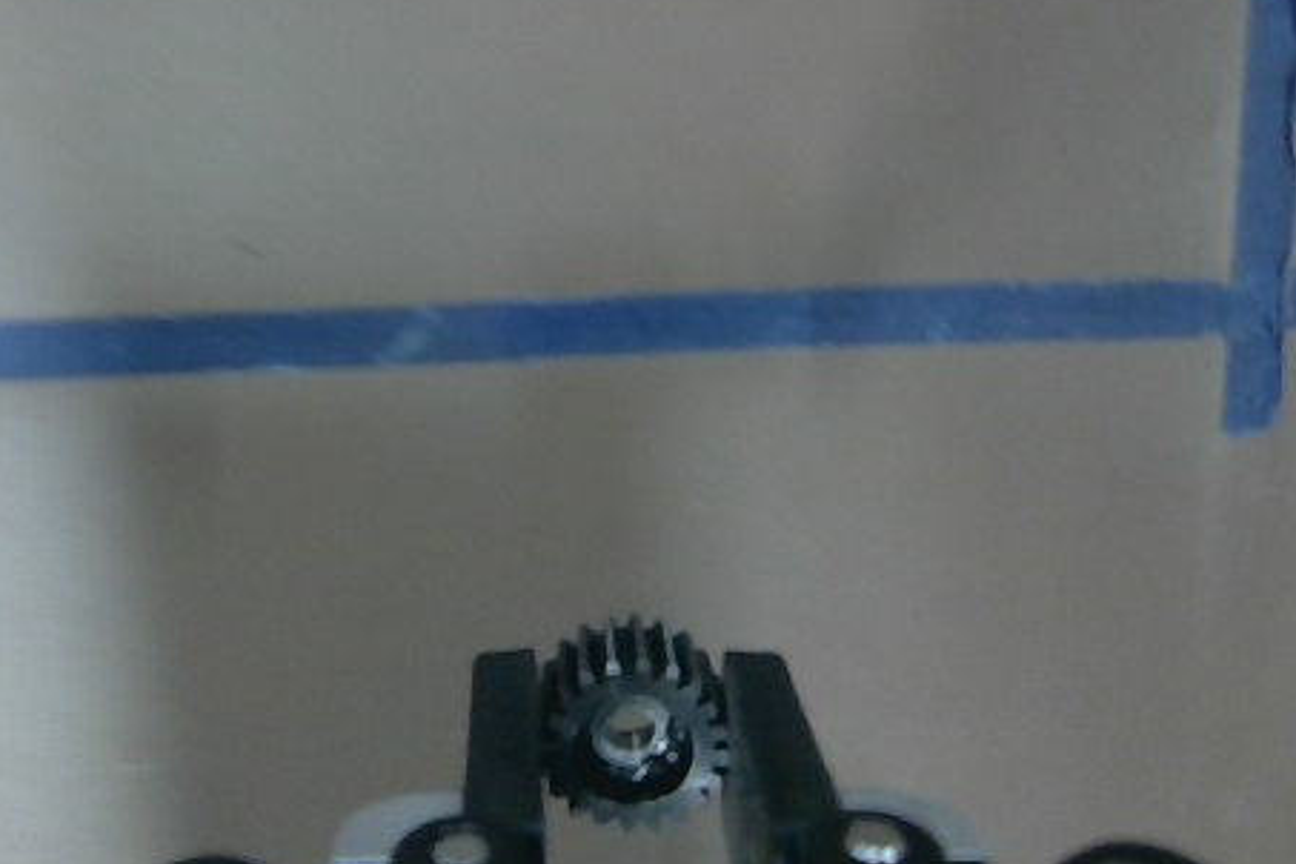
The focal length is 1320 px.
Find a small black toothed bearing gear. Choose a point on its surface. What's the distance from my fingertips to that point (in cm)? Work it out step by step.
Where the fingertips would meet: at (628, 734), depth ≈ 16.0 cm
Small black toothed bearing gear: at (636, 719), depth ≈ 15.2 cm
Forward = object depth - fingertip depth = 15.2 - 16.0 = -0.8 cm
Right of the fingertips ≈ 0.0 cm
Down from the fingertips ≈ -0.5 cm
Distance = sqrt(forward^2 + right^2 + down^2) = sqrt((-0.8)^2 + 0.0^2 + (-0.5)^2) = 0.9 cm
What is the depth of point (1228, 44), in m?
0.230
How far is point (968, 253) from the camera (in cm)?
23.7
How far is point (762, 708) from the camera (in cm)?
14.2
